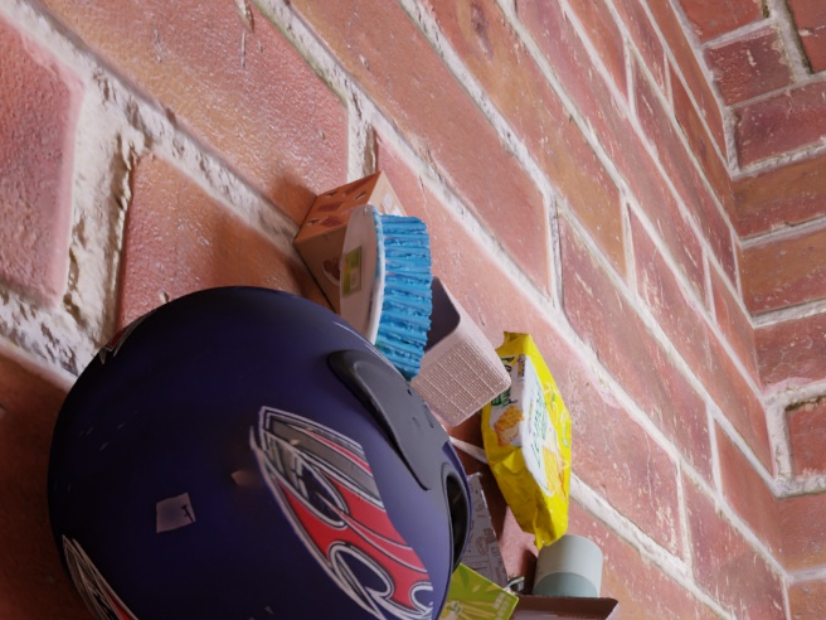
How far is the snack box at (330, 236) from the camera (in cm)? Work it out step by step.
Opposite edges: (382, 172), (311, 276)
Real size ≈ 12.3 cm
Size in the image = √((382 - 311)² + (276 - 172)²) = 126 px
Focal length ≈ 1160 px
Distance from the camera = focal length × real size / size in the image = 1160 × 12.3 / 126 = 113.2 cm
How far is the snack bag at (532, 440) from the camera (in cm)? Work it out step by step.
Opposite edges: (529, 333), (536, 546)
Real size ≈ 25.8 cm
Size in the image = √((536 - 529)² + (546 - 333)²) = 213 px
Distance from the camera = focal length × real size / size in the image = 1160 × 25.8 / 213 = 140.5 cm
